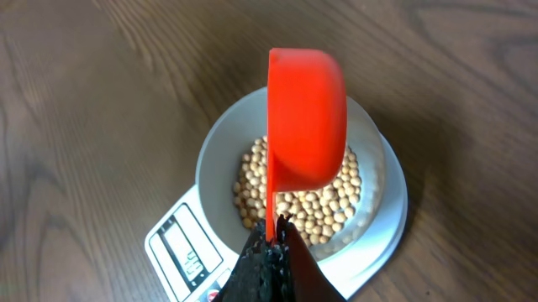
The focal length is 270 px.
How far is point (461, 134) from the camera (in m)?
0.223
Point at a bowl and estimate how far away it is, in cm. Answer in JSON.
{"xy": [239, 127], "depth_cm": 20.7}
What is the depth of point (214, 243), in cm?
23.1
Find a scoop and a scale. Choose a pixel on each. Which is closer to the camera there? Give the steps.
Scoop: pixel (307, 109), depth ≈ 9.3 cm
Scale: pixel (193, 260), depth ≈ 23.4 cm
Compare the depths: 9.3 < 23.4
Closer to the camera: scoop
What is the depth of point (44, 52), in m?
0.483
